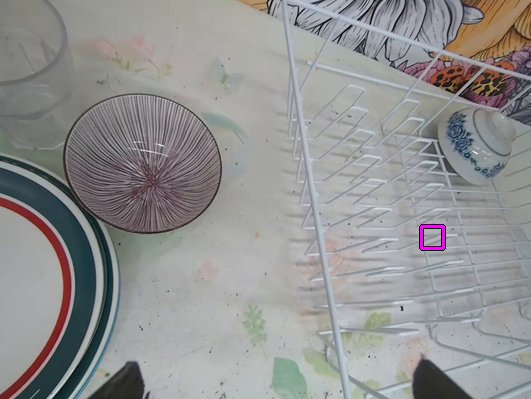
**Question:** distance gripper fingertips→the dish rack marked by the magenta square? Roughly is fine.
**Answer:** 37 centimeters

